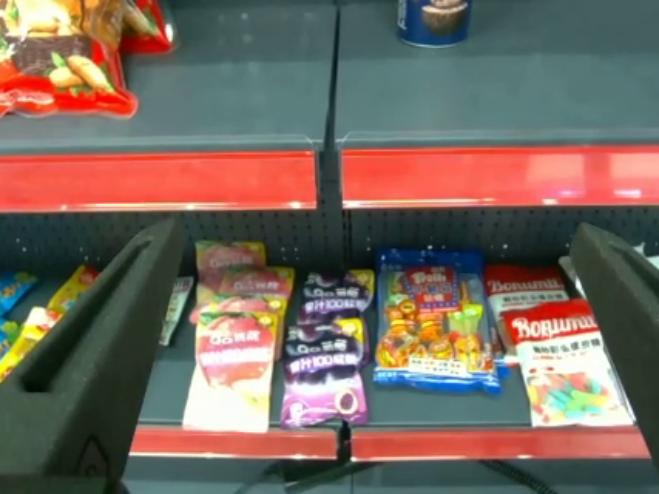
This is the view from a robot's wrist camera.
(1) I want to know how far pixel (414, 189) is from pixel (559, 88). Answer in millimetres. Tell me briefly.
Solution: The Euclidean distance from pixel (414, 189) to pixel (559, 88) measures 152 millimetres.
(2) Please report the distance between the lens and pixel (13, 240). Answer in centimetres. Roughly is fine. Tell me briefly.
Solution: Seen from the camera, pixel (13, 240) lies at a depth of 84 centimetres.
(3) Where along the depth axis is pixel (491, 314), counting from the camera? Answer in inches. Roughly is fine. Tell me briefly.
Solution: Relative to the camera, pixel (491, 314) sits at a depth of 28 inches.
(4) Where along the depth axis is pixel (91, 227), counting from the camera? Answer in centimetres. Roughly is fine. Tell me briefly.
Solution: The distance from the camera to pixel (91, 227) is 82 centimetres.
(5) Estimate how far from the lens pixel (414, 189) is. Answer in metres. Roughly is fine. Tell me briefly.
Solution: In camera coordinates, pixel (414, 189) has a depth of 0.35 metres.
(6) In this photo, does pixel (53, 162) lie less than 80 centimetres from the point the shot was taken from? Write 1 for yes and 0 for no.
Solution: 1
